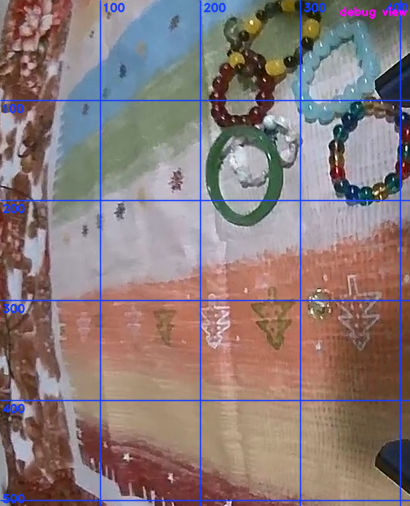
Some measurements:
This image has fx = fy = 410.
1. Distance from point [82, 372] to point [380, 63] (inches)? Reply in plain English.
Measured point to point, point [380, 63] and point [82, 372] are 21.1 in apart.
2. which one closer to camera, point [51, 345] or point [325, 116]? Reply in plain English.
From the camera's viewpoint, the closer of point [51, 345] and point [325, 116] is point [325, 116].
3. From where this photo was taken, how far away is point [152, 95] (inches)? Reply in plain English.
In this image, the depth of point [152, 95] is roughly 17.1 in.
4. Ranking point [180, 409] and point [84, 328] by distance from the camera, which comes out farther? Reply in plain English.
As for point [180, 409] and point [84, 328], the farther away is point [84, 328].
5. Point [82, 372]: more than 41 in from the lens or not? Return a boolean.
false
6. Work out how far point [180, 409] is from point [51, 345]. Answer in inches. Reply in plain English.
distance from point [180, 409] to point [51, 345] is roughly 15.3 in
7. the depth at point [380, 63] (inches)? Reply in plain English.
Point [380, 63] has a depth from the camera of 8.5 in.
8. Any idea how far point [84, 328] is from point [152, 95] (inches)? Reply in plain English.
The actual distance between point [84, 328] and point [152, 95] is close to 12.5 in.
